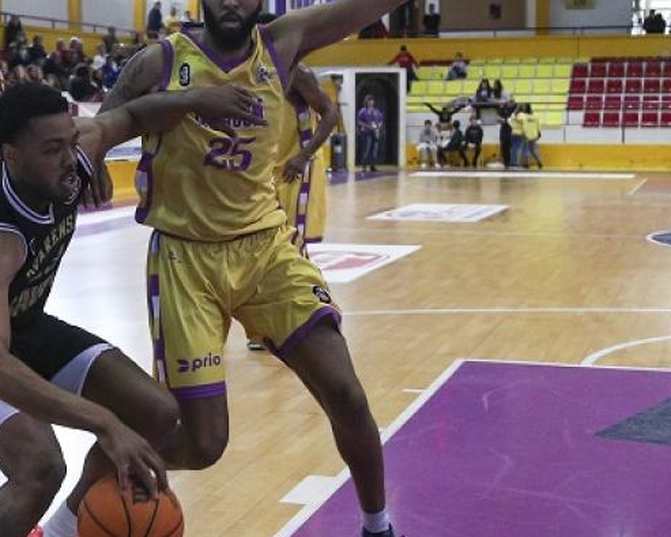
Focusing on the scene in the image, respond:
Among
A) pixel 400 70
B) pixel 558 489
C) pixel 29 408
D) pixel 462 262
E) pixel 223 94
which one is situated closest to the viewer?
pixel 29 408

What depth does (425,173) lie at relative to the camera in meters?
27.6

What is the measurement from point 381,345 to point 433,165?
22.3m

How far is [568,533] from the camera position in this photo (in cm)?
457

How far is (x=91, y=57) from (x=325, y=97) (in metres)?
22.6

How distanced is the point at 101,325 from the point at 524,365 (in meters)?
2.79

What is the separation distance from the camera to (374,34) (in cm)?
3610

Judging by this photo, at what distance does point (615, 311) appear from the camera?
30.9ft

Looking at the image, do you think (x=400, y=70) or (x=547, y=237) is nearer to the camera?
(x=547, y=237)

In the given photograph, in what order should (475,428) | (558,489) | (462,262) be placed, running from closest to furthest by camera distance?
(558,489), (475,428), (462,262)

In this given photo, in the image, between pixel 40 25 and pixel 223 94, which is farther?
pixel 40 25

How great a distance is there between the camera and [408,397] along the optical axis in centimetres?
672

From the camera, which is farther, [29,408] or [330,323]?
[330,323]

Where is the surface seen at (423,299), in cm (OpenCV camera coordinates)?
(65, 23, 1014)

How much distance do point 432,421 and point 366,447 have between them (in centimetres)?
214

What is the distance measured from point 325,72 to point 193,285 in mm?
25794

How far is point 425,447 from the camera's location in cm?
571

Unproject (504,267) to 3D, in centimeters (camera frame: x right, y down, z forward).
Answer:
(146, 0, 1208)

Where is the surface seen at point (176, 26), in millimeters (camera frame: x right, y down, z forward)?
(-533, -807, 4634)

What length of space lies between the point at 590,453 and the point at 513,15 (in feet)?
108

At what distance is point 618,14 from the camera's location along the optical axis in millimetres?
36970

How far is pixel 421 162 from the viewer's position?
100ft

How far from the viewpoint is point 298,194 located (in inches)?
320
